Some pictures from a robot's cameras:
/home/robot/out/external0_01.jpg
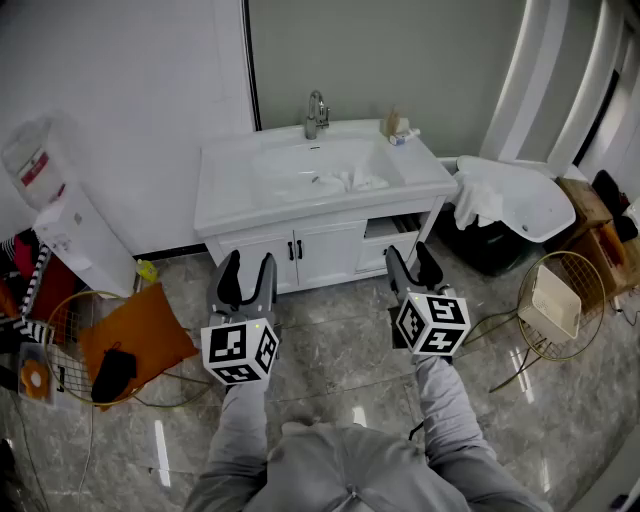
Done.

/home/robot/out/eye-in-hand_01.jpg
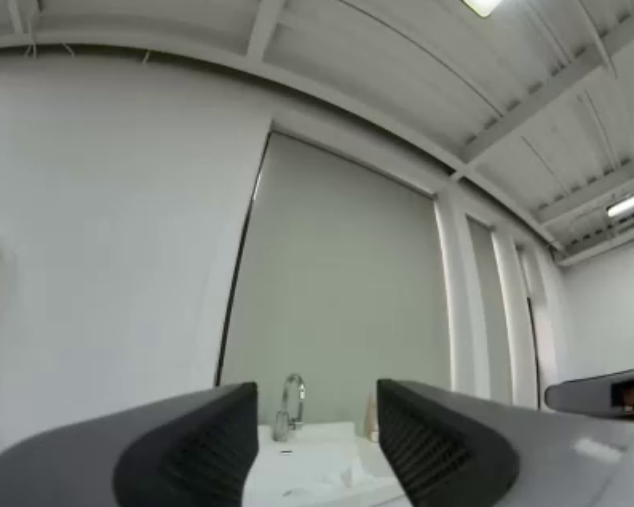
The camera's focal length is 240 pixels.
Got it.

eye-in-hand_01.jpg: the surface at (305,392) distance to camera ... 3 ft
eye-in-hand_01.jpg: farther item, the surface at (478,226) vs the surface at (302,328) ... the surface at (478,226)
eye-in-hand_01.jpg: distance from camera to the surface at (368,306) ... 4 ft
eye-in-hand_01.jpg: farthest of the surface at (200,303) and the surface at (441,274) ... the surface at (441,274)
